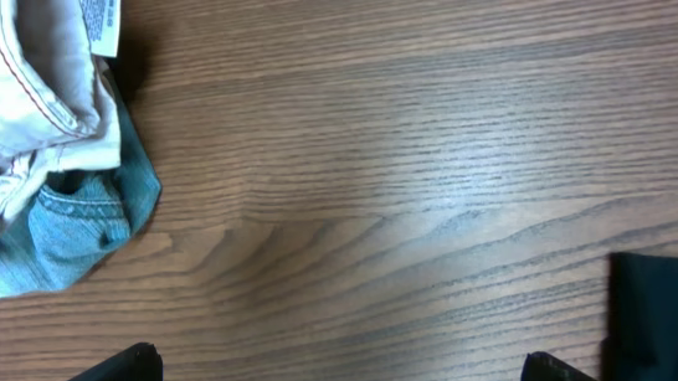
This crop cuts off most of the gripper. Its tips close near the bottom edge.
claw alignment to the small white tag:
Left 11.5 cm; up 7.4 cm.
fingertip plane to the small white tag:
13.8 cm.
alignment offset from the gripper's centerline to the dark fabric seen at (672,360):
Right 18.4 cm; down 9.4 cm.
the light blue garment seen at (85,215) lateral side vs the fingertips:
Left.
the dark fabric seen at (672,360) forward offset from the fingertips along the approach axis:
9.7 cm.
